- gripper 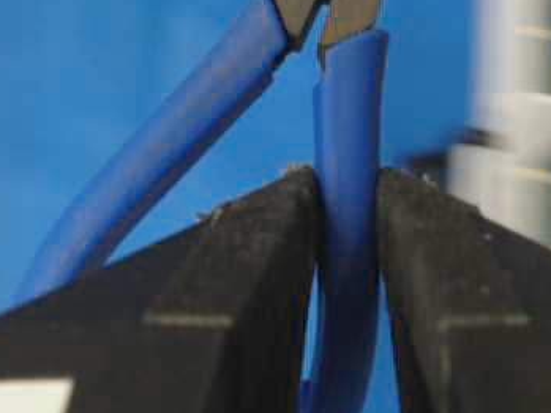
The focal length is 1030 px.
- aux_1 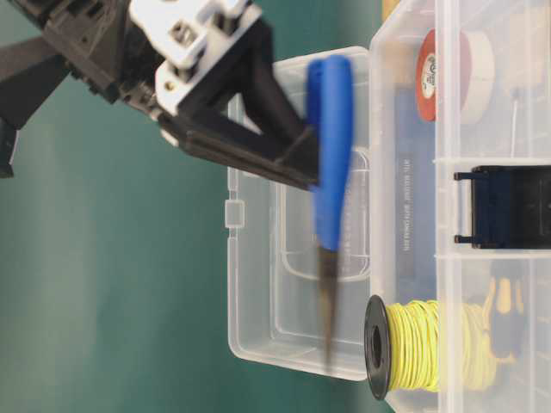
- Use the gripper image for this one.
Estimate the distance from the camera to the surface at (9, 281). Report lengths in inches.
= 13.0
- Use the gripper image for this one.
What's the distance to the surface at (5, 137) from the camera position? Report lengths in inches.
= 13.4
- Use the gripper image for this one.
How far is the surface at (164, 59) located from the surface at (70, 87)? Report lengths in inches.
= 1.3
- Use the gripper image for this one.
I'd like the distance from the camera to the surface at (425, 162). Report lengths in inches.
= 12.6
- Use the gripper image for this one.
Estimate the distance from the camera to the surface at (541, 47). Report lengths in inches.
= 12.9
